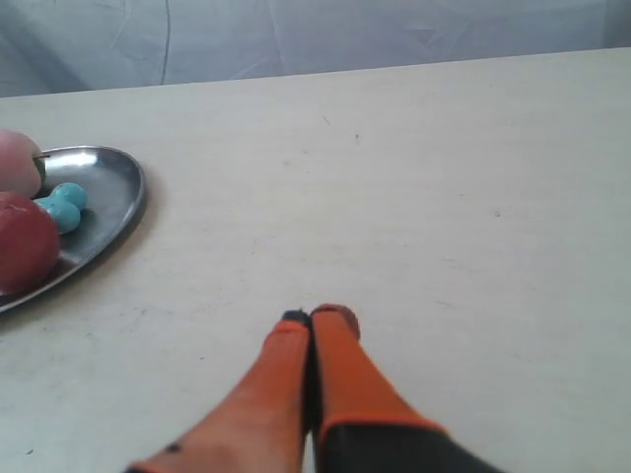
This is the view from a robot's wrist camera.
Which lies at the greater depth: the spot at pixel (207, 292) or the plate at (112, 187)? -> The plate at (112, 187).
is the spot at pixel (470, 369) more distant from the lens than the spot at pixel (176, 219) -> No.
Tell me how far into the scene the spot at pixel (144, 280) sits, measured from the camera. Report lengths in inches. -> 15 in.
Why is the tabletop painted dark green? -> It isn't green; it's pale, off-white.
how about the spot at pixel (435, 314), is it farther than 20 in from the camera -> No.
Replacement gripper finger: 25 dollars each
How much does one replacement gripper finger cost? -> One replacement gripper finger costs 25 dollars.
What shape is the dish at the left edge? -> The part of the dish in view has a rounded, curved rim.
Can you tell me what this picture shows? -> A gripper with orange-red fingers reaches over a pale table, with a dark metallic dish holding a red fruit-like object, a pinkish one and a small light-blue item at the left.
